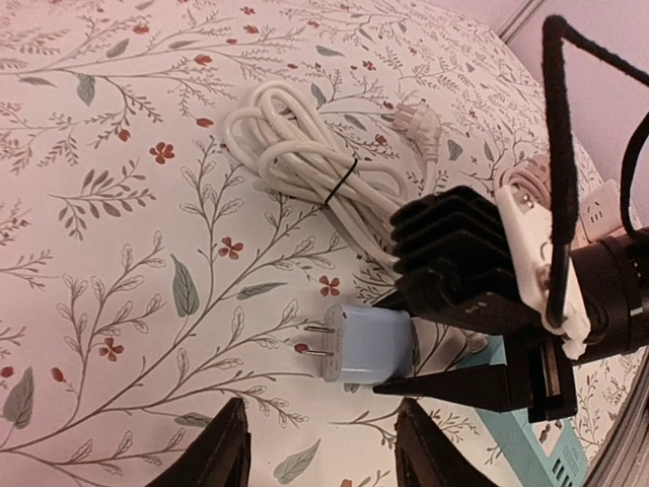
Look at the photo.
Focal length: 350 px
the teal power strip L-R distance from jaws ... Right by 15 cm.
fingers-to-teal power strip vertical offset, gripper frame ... Down by 12 cm.
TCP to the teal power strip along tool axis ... 3 cm.
